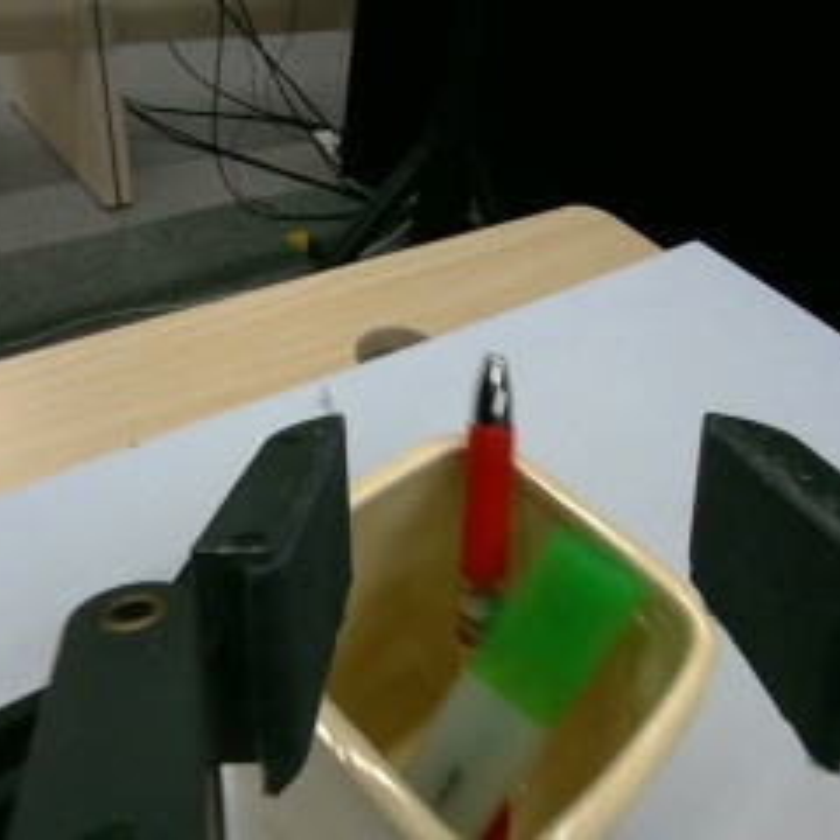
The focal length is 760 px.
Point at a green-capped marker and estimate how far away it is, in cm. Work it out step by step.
Position in the image: (544, 638)
Opposite edges: (476, 653), (562, 712)
Size in the image = sqrt((562 - 476)^2 + (712 - 653)^2) = 104 px
Physical size: about 2.2 cm
Depth = focal length * physical size / size in the image = 760 * 2.2 / 104 = 16.1 cm
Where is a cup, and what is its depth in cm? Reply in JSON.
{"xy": [673, 659], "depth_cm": 16.6}
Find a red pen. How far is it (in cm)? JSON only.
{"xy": [484, 488], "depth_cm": 17.8}
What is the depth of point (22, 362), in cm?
36.2
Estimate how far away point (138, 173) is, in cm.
178.4
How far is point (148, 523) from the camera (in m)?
0.287
